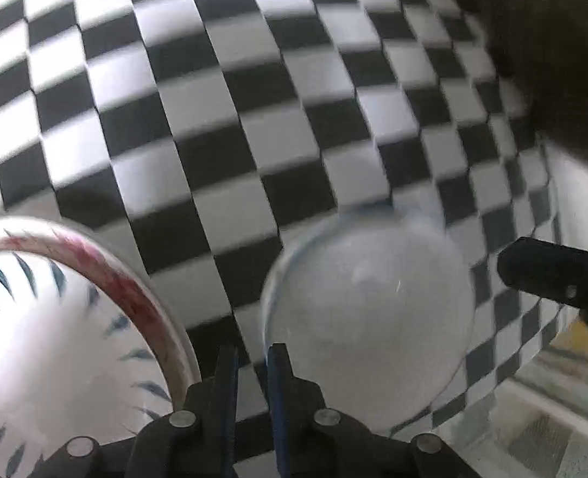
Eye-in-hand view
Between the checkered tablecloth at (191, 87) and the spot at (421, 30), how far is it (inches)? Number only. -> 8.4
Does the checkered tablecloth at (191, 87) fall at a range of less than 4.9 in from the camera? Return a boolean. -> False
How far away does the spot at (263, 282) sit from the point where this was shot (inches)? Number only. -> 8.4
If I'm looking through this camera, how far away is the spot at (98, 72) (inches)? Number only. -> 7.1
